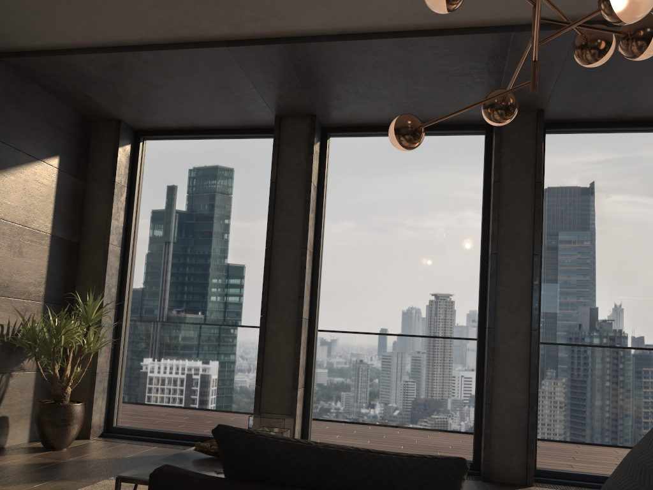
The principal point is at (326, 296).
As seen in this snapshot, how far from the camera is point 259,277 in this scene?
5257 millimetres

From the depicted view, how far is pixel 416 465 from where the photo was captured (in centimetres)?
109

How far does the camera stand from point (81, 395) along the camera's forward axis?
5.20 meters

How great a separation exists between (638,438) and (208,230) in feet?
13.5

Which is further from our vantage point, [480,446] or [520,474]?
[480,446]

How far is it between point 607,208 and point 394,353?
2.16 m

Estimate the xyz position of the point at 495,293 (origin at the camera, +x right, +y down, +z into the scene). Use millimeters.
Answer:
(1356, -28, 4528)

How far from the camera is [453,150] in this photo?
16.5ft

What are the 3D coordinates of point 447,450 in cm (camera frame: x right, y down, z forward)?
(103, 130, 476)

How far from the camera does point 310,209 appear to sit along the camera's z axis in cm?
494

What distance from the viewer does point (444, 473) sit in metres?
1.07

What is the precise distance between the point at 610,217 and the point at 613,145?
2.01 feet

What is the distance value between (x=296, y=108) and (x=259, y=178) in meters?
0.79

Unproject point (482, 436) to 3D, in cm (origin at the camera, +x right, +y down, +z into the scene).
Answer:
(127, 113, 458)

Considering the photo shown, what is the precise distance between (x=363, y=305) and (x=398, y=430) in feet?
3.70

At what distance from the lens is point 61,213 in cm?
510

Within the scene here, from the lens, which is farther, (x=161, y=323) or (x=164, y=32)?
(x=161, y=323)

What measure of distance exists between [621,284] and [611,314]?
0.26m

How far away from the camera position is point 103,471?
3.97 meters

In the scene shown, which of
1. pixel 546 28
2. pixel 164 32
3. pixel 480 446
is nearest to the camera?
pixel 546 28

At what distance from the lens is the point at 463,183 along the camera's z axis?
195 inches

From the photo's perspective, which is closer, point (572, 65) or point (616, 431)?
point (572, 65)

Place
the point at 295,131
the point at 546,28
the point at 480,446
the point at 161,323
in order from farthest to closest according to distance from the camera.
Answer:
the point at 161,323 → the point at 295,131 → the point at 480,446 → the point at 546,28
